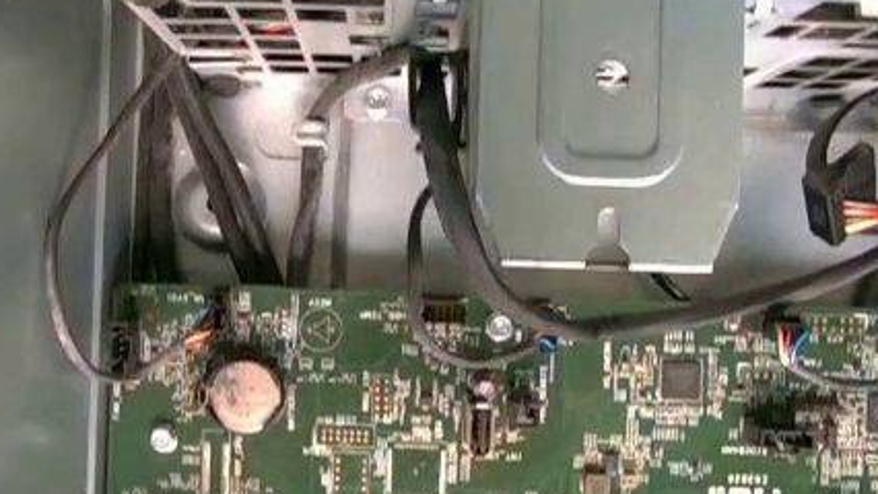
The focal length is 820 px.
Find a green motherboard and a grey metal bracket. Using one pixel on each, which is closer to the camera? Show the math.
Green motherboard: pixel (666, 492), depth: about 23.2 cm
Grey metal bracket: pixel (606, 81), depth: about 15.0 cm
Depths: 15.0 < 23.2
Closer to the camera: grey metal bracket
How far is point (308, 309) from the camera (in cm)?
23.5
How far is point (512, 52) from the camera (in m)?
0.151
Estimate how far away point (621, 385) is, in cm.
23.2
